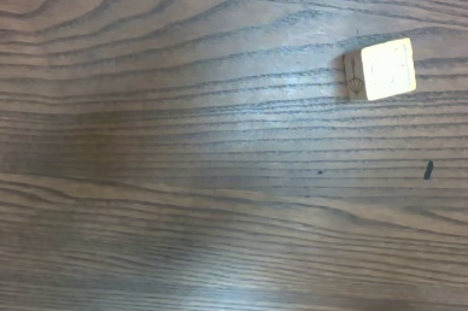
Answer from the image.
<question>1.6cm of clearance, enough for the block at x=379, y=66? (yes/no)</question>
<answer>no</answer>
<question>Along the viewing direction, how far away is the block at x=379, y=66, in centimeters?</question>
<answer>22.4cm</answer>
